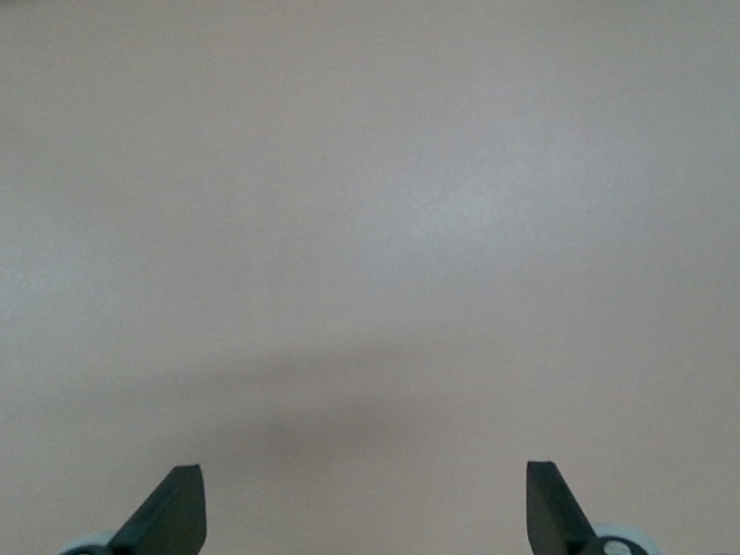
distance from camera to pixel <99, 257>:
25.8 inches.
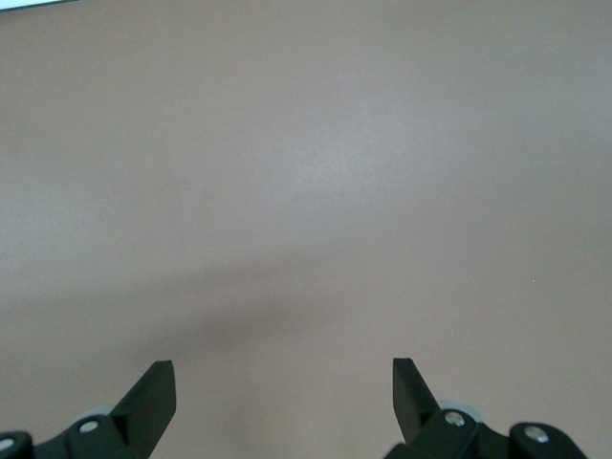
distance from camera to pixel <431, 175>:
24.5 inches.
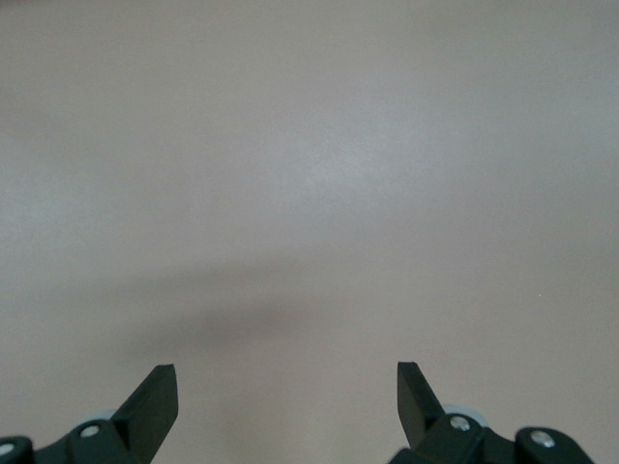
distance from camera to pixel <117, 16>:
23.3 inches.
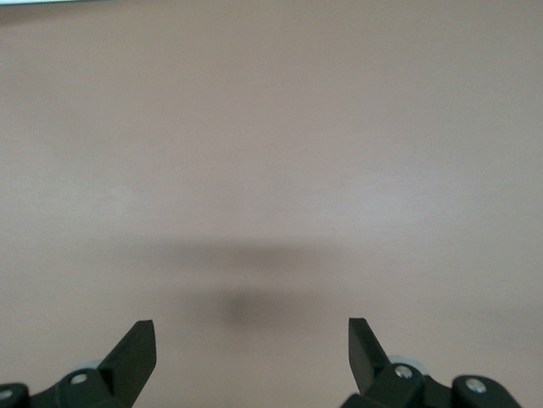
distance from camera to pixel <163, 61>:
16.8 inches.
